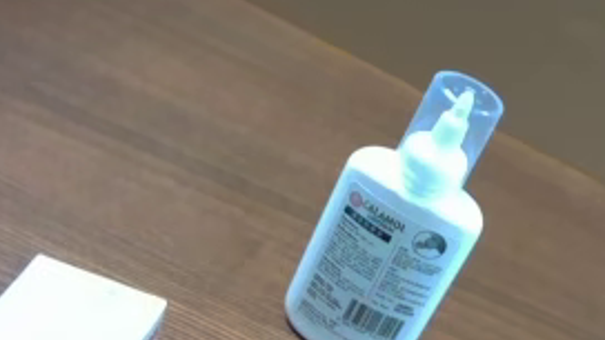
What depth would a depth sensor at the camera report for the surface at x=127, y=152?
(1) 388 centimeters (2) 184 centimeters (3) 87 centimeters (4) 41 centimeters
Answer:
(4)
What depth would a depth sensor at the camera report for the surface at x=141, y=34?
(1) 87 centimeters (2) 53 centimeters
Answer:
(2)
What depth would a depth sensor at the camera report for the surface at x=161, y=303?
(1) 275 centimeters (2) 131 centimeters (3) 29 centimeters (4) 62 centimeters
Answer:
(3)
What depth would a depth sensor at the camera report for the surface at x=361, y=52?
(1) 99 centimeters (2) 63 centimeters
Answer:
(2)
